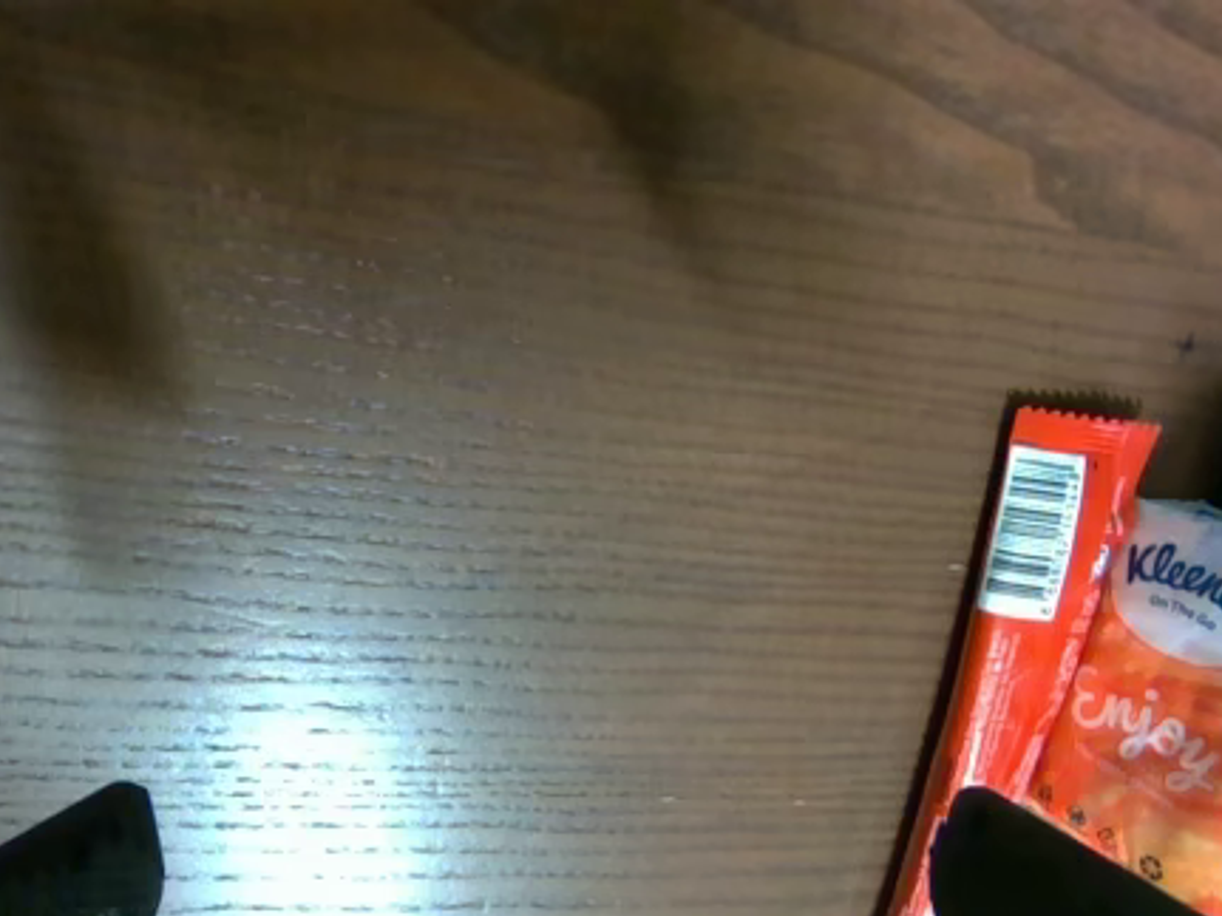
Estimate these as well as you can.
Suppose the barcode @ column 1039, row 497 gets nudged to the right in the picture; would it end up more centred?
Answer:
no
Pushed sideways the short way to the frame's border, which border does the barcode hit, right or left?
Answer:
right
